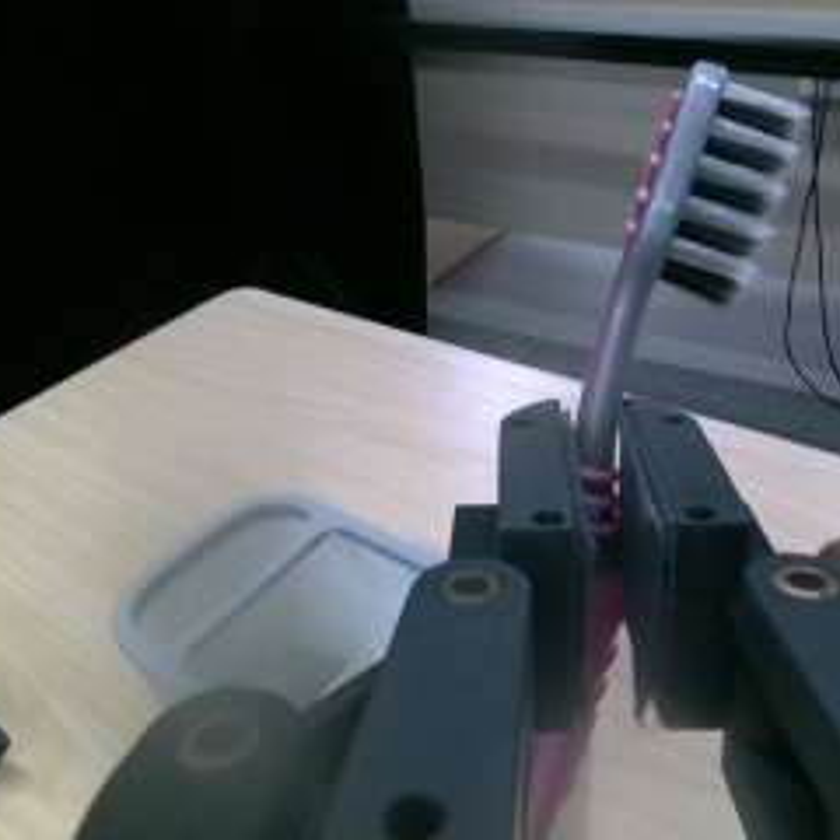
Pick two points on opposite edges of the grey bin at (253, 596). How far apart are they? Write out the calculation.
Real size ≈ 8.0 cm
Opposite edges: (159, 686), (379, 529)
Size in pixels = √((379 − 159)² + (686 − 529)²) = 270 px
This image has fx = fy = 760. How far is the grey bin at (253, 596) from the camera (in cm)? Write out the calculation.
Distance from the camera = focal length × real size / size in pixels = 760 × 8.0 / 270 = 22.5 cm
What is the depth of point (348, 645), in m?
0.312
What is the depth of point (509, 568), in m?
0.073
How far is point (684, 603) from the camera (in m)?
0.078
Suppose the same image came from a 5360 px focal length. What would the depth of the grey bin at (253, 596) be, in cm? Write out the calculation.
Distance from the camera = focal length × real size / size in pixels = 5360 × 8.0 / 270 = 158.8 cm
